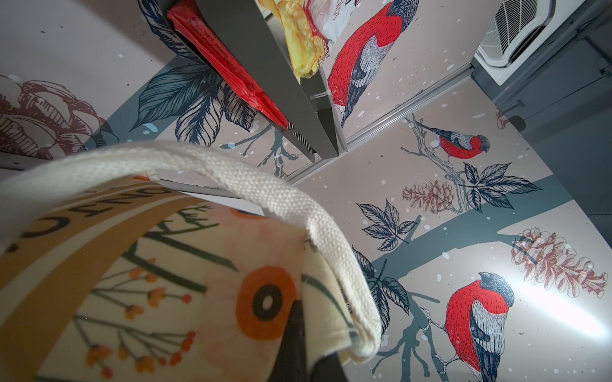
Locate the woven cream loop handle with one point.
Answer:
(265, 194)

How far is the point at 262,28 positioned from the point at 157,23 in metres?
0.221

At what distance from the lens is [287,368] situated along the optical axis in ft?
0.204

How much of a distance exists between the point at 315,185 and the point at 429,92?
55.9 centimetres

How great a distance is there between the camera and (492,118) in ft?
2.498

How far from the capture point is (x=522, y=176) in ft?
2.331

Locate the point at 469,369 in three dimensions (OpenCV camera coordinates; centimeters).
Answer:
(54.8, 57.0, 71.3)

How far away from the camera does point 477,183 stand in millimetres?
752

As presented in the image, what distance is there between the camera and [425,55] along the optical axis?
24.97 inches

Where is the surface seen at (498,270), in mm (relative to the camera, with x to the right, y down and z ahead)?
(639, 260, 707)

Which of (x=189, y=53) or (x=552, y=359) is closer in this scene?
(x=189, y=53)

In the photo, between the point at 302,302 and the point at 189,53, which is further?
the point at 189,53

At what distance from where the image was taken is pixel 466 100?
0.799 metres

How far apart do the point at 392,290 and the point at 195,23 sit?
35.45 inches

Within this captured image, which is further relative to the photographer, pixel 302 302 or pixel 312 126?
pixel 312 126

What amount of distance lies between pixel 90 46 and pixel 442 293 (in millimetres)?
1027

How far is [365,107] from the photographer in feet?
2.415

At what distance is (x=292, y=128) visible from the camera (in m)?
0.312
